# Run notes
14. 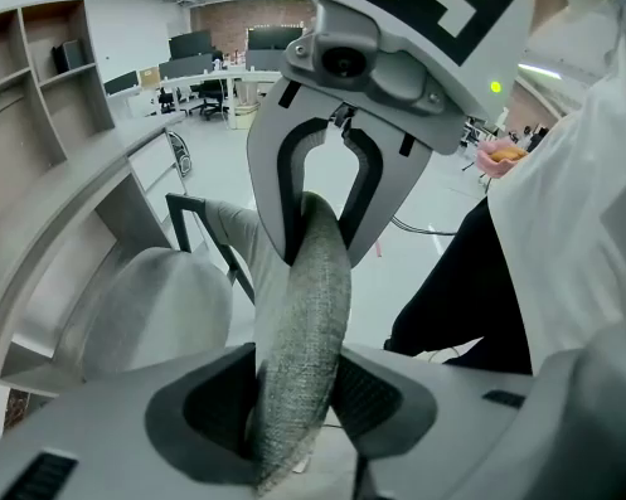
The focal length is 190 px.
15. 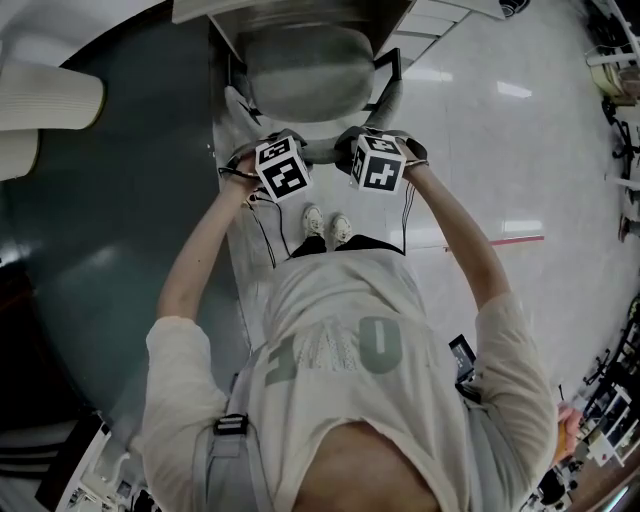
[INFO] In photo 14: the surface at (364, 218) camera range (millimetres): 104
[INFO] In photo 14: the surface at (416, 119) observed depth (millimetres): 80
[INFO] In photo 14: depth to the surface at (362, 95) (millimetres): 76
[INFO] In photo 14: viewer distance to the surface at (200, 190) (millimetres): 1367
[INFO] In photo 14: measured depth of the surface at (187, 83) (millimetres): 1636
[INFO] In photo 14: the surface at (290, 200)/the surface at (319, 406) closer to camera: surface at (319, 406)
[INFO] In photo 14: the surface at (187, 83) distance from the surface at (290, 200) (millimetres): 3074
